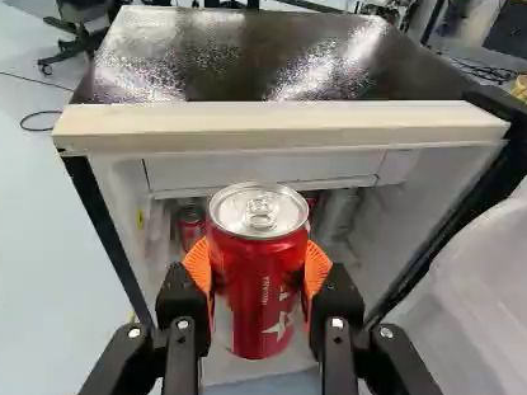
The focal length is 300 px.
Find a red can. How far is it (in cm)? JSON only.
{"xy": [259, 272], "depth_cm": 16.6}
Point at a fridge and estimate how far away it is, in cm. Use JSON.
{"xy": [272, 127], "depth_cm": 26.9}
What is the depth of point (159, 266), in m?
0.50
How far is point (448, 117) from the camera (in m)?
0.31
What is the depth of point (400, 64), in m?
0.41
